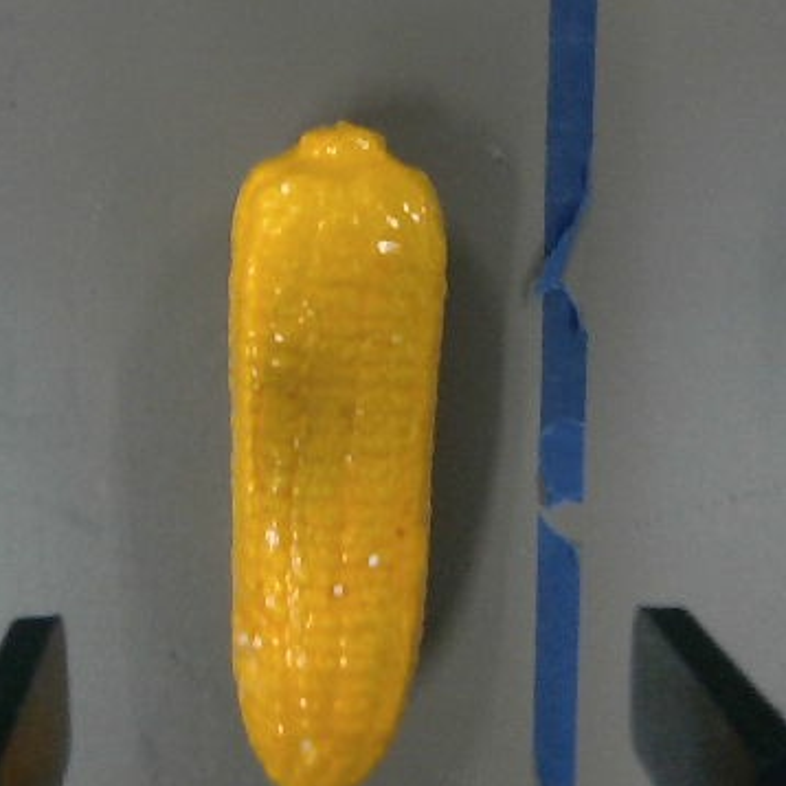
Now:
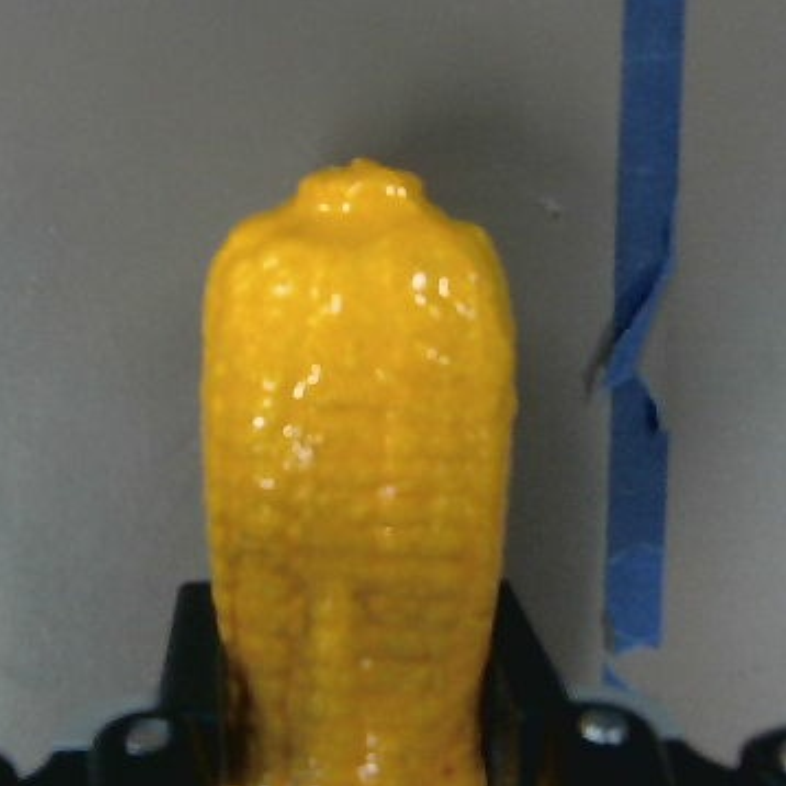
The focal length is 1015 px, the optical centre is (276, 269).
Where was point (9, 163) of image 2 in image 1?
[81, 118]
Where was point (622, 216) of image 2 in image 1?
[550, 162]
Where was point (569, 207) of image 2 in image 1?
[510, 155]
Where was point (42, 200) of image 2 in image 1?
[106, 147]
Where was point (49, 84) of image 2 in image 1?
[113, 58]
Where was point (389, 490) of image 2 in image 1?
[367, 339]
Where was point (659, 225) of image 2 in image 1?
[579, 169]
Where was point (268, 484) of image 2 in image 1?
[283, 338]
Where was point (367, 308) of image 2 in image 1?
[354, 218]
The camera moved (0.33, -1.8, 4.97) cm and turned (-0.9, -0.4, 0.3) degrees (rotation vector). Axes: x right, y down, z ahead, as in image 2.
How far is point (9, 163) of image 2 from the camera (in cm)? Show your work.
In image 1: (81, 118)
Lens distortion: small
With the camera's turn undone = (81, 118) rotated by (0.9, 0.4, -0.3) degrees = (87, 103)
Shift in x = 87 − 9 = 78 px
Pixels from centre = 87 − 276 = -189 px
Depth = (focal length × move right − pixels from centre × move ahead) ÷ shift = (1015 × 0.33 − (-189) × 4.97) ÷ 78 = (334.95 − (-939.33)) ÷ 78 = 1274.28 ÷ 78 = 16.3 cm
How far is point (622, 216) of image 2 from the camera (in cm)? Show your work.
In image 1: (550, 162)
Lens distortion: small
With the camera's turn undone = (550, 162) rotated by (0.9, 0.4, -0.3) degrees = (558, 144)
Shift in y = 144 − 216 = -72 px
Pixels from centre = 144 − 269 = -125 px
Depth = (focal length × move down − pixels from centre × move ahead) ÷ shift = (1015 × (-1.8) − (-125) × 4.97) ÷ (-72) = (-1827 − (-621.25)) ÷ (-72) = -1205.75 ÷ (-72) = 16.7 cm
